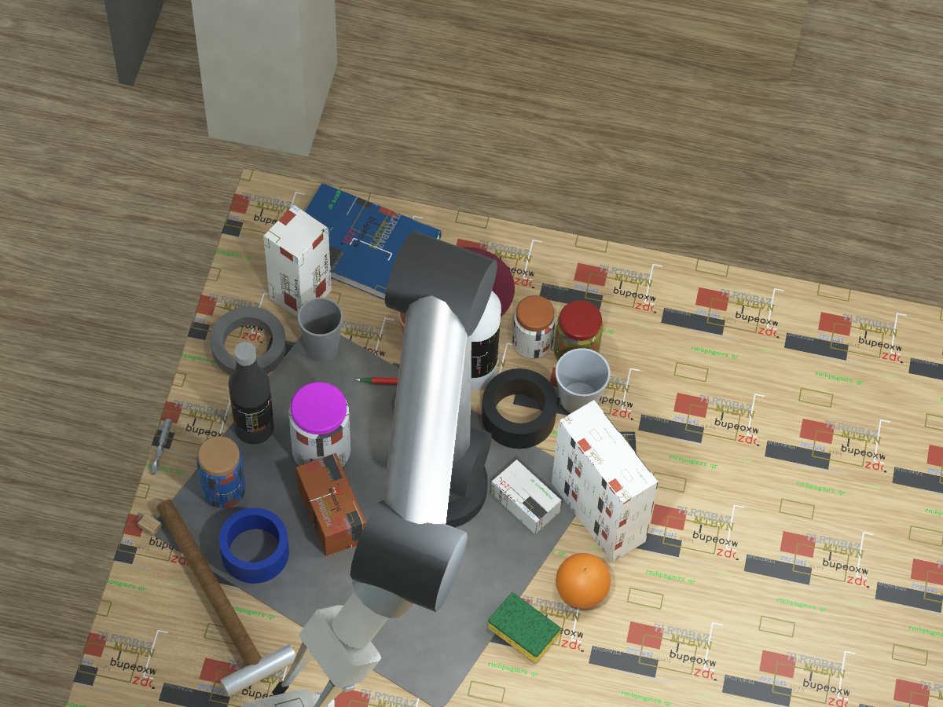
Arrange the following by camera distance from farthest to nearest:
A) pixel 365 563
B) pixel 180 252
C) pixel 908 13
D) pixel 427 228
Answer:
pixel 908 13
pixel 180 252
pixel 427 228
pixel 365 563

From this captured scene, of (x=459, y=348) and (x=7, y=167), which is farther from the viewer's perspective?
(x=7, y=167)

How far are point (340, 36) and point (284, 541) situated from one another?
1.869m

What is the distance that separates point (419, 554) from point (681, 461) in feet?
2.785

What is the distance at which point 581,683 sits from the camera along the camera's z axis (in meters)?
3.322

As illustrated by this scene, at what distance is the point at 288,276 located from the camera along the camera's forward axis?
3521 mm

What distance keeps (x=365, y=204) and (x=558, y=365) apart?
17.53 inches

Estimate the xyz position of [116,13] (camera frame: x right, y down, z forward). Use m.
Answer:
(-0.716, -0.686, 4.681)

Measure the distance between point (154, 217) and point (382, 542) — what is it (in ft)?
6.927

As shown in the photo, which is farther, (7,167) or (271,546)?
(7,167)

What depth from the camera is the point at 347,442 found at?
343.7 cm

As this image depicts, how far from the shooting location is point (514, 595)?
132.05 inches

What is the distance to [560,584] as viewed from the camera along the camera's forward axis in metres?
3.340

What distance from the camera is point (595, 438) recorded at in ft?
10.794

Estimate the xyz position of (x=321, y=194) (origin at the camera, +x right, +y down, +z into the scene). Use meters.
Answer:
(-0.239, -0.254, 3.701)

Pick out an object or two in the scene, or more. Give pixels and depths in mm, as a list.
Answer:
- box (603, 481): 3265 mm
- sponge (523, 627): 3330 mm

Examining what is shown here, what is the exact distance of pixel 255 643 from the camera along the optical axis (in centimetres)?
334.0

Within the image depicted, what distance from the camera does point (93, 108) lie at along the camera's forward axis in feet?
15.961
